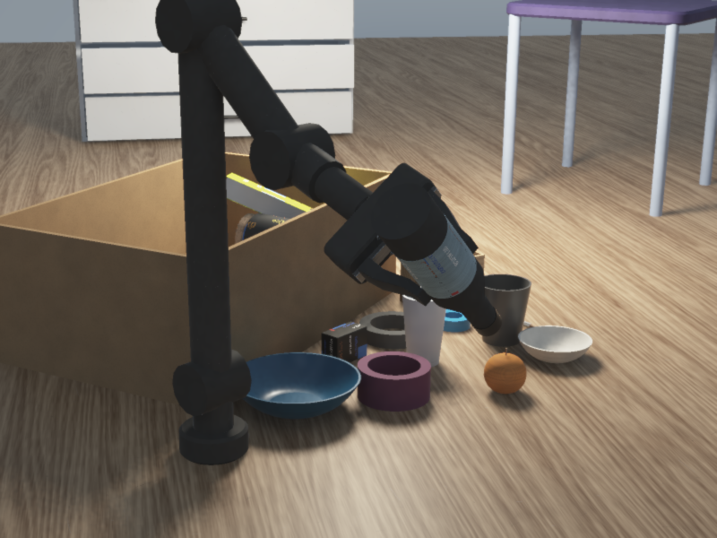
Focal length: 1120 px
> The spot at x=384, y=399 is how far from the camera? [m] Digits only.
1.56
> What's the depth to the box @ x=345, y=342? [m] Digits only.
1.71
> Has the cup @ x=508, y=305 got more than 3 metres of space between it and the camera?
no
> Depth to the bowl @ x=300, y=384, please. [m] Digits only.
1.62
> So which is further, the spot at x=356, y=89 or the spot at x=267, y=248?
spot at x=356, y=89
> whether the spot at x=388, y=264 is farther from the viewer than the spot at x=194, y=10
yes
